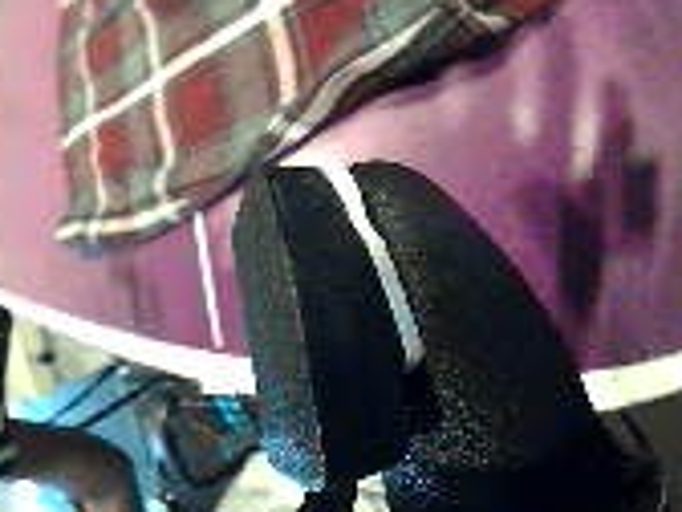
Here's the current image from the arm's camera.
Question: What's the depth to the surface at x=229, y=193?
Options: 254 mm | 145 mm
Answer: 145 mm

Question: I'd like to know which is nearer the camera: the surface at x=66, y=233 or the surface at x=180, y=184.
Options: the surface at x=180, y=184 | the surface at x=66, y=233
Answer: the surface at x=180, y=184

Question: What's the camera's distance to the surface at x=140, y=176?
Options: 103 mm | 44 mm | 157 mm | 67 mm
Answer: 157 mm

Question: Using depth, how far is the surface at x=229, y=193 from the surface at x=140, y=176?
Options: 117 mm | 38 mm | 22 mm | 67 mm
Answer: 67 mm

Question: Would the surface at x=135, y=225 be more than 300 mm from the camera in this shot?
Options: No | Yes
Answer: No

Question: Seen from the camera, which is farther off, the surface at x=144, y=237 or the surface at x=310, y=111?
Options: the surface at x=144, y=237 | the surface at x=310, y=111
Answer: the surface at x=144, y=237

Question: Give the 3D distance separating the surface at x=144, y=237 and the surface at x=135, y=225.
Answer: 10 mm.

